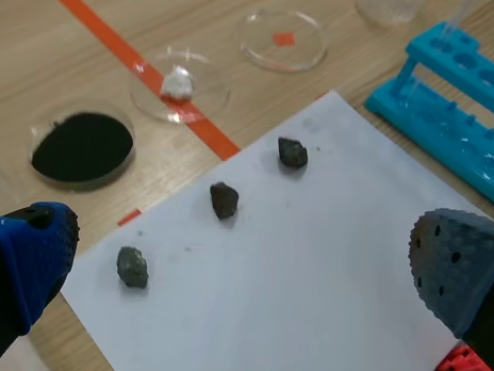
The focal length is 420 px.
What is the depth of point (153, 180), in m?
0.336
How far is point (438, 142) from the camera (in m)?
0.351
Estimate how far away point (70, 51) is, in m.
0.409
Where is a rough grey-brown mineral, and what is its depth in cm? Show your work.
Position in the image: (132, 265)
Opposite edges: (132, 247), (132, 287)
Size in pixels = 287 - 247 = 40 px
Physical size ≈ 2.7 cm
Distance from the camera = focal length × physical size / size in pixels = 420 × 2.7 / 40 = 28.4 cm
